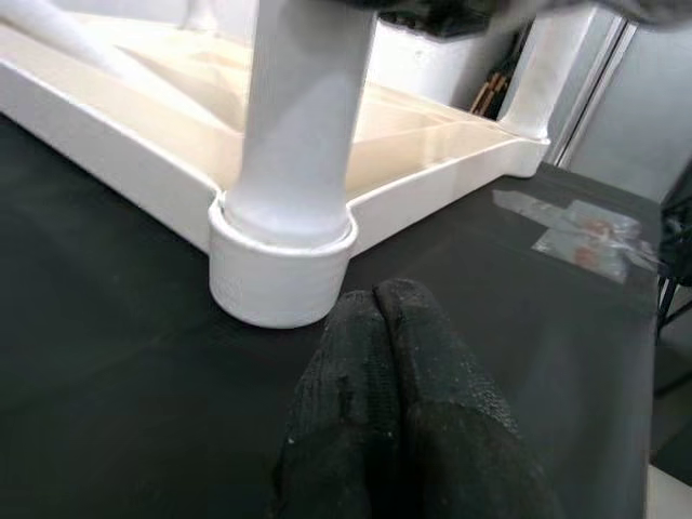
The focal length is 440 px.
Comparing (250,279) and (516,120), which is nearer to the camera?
(250,279)

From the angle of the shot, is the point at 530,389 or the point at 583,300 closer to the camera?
the point at 530,389

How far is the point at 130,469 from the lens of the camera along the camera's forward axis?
0.12 meters

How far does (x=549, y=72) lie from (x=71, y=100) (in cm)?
37.0

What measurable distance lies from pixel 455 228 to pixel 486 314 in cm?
9.3

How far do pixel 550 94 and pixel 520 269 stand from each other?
0.22 metres

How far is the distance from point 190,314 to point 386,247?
4.60 inches

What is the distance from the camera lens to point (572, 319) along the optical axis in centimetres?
23.0

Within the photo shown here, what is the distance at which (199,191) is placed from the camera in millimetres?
165

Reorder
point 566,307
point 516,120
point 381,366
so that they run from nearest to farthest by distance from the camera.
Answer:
point 381,366, point 566,307, point 516,120

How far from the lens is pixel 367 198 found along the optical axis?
19.2 cm

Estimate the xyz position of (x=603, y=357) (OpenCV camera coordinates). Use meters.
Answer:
(0.118, 0.045, 0.205)

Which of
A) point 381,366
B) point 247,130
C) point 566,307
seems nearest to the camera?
point 381,366

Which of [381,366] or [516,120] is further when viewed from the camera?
[516,120]

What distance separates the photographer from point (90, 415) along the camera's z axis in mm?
127

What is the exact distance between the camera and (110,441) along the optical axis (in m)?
0.12

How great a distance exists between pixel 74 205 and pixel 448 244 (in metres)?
0.20

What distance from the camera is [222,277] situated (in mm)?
158

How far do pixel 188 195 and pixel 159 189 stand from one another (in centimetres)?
2.0

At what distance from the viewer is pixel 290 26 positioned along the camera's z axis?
118 millimetres

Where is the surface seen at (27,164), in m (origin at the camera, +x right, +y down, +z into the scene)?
(-0.168, -0.050, 0.229)

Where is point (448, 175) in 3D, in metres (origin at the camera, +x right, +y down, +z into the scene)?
(0.061, -0.053, 0.275)

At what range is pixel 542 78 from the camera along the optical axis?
0.39 m
